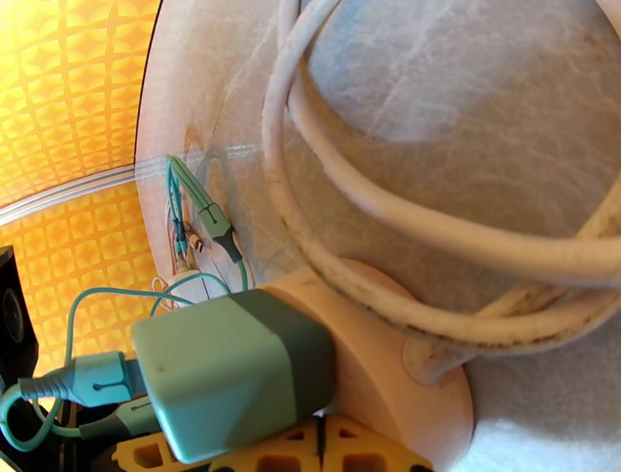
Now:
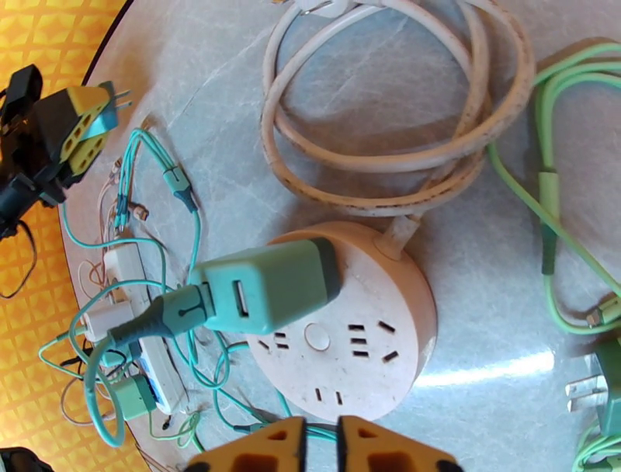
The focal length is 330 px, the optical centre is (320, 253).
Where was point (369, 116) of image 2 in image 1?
[438, 156]
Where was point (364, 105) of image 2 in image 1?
[428, 135]
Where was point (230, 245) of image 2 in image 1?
hidden
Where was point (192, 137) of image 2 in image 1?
[225, 166]
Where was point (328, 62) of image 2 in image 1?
[361, 54]
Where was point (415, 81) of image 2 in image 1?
[520, 84]
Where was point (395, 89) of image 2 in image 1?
[482, 103]
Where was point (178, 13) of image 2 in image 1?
[195, 11]
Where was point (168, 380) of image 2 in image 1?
hidden
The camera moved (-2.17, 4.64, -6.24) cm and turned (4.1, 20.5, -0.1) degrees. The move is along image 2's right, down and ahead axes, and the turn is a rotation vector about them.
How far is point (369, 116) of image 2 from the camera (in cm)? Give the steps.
Match in image 1: (438, 156)
Lens distortion: too large to triangulate
Depth ~ 14.2 cm
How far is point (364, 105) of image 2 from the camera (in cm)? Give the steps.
Match in image 1: (428, 135)
Lens distortion: too large to triangulate
Depth ~ 14.2 cm
